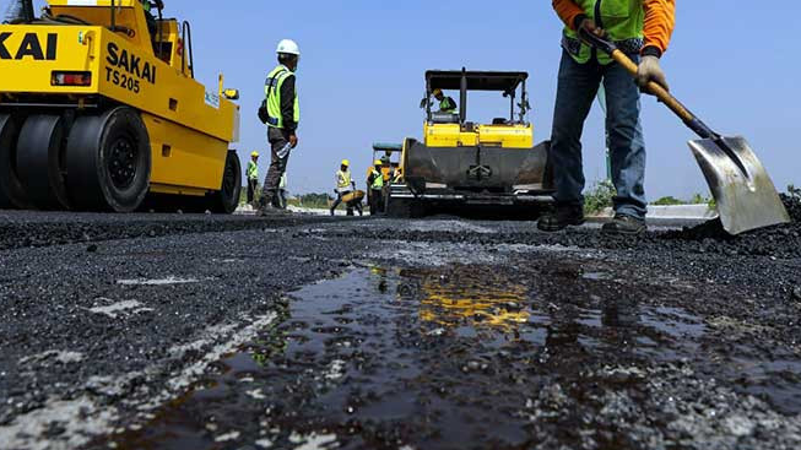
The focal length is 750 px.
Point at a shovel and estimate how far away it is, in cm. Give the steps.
Location: (719, 161)
Edges: (582, 31), (773, 225)
Size in pixels = sqrt((773 - 582)**2 + (225 - 31)**2) = 272 px
True size ~ 103.5 cm
Distance = focal length * true size / size in pixels = 750 * 103.5 / 272 = 285.4 cm
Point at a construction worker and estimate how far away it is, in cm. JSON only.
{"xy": [617, 12], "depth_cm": 331.1}
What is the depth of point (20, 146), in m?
4.350
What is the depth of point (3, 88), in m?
4.356
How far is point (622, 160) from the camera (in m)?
3.345
